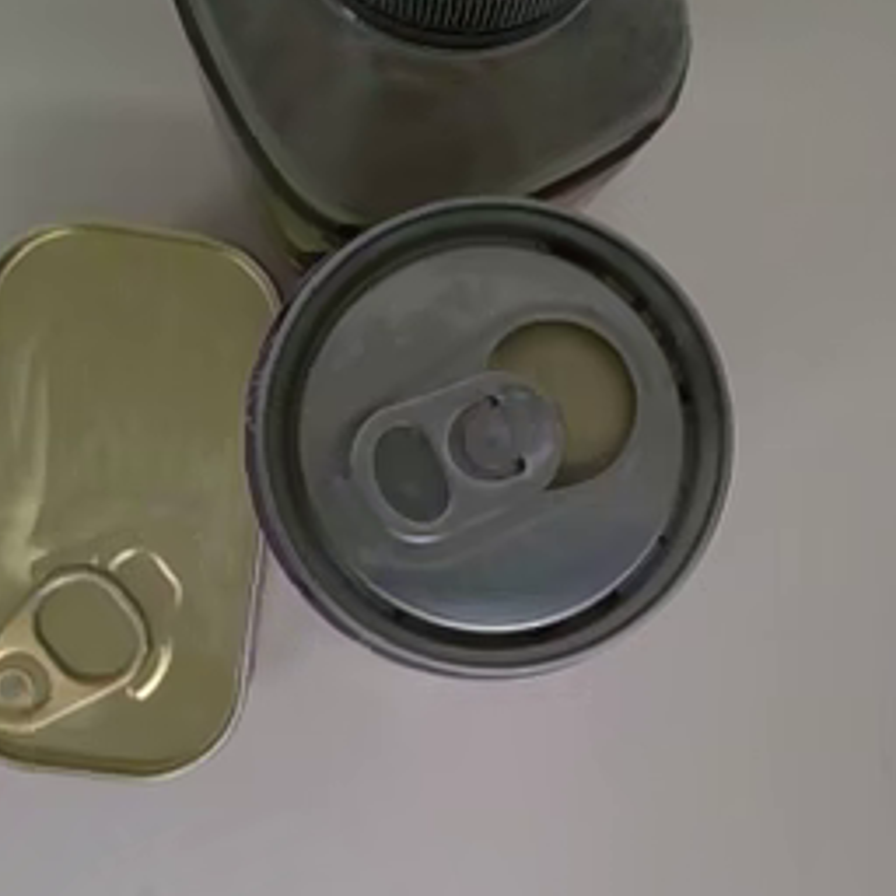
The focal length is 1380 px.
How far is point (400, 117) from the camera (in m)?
0.173
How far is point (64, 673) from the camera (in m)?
0.251
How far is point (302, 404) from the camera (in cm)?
15.5
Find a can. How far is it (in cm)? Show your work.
Location: (341, 502)
Opposite edges: (253, 437), (729, 437)
Size in the image = 729 - 253 = 476 px
Actual size: about 5.5 cm
Depth = focal length * actual size / size in the image = 1380 * 5.5 / 476 = 15.9 cm
